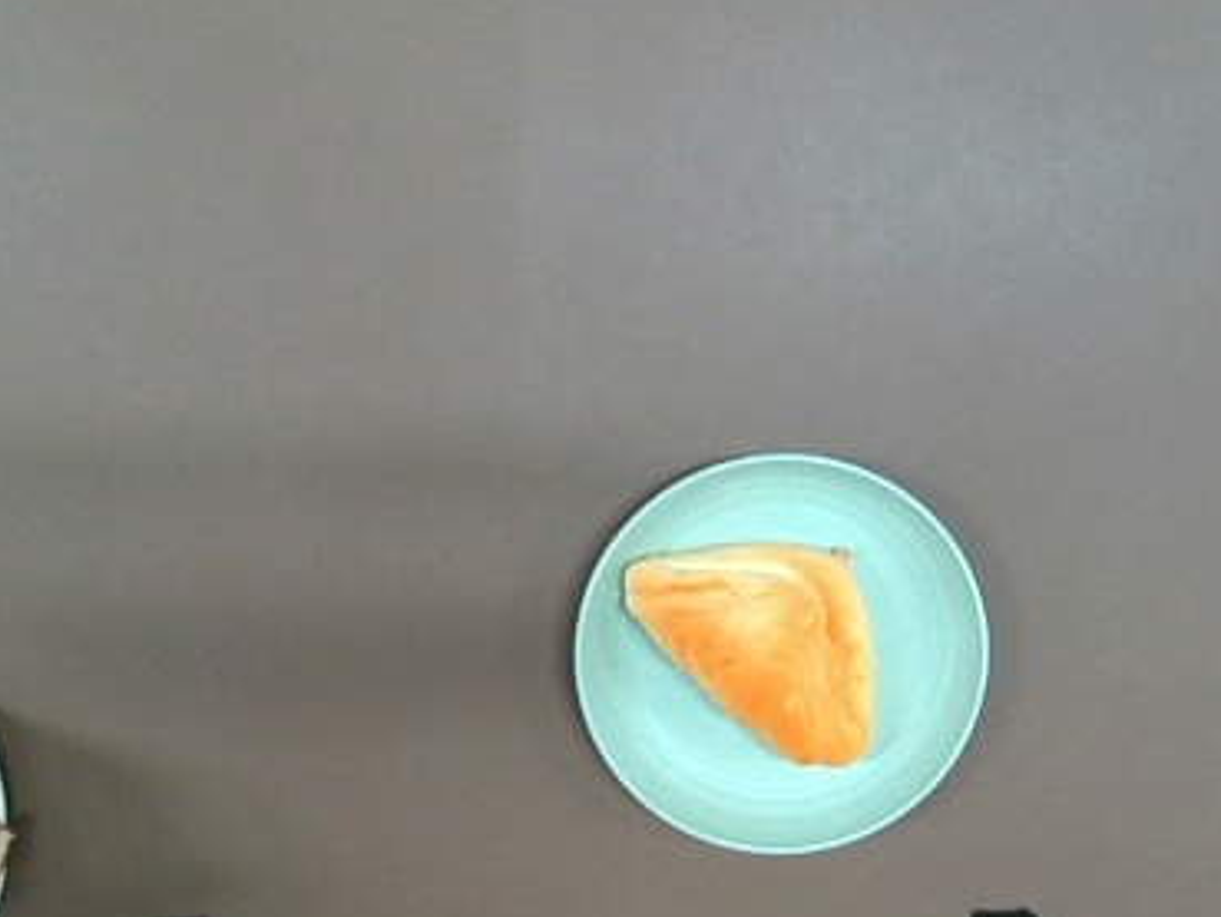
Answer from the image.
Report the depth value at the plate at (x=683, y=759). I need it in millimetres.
633
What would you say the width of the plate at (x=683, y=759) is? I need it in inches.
7.9
